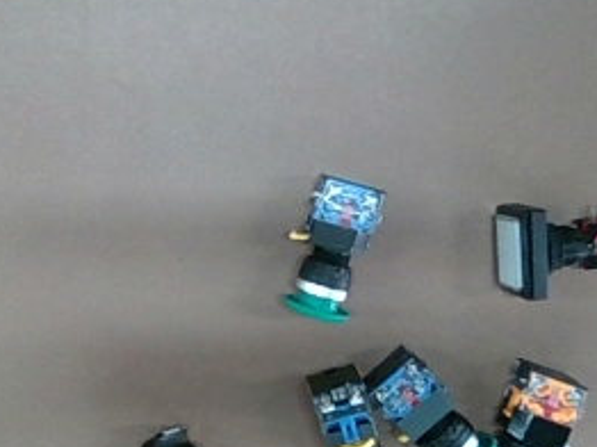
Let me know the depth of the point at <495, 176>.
about 52.3 centimeters

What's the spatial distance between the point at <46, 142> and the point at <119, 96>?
about 4.9 centimeters

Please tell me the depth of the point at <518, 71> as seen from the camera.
about 51.4 centimeters

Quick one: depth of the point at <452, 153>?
about 51.8 centimeters

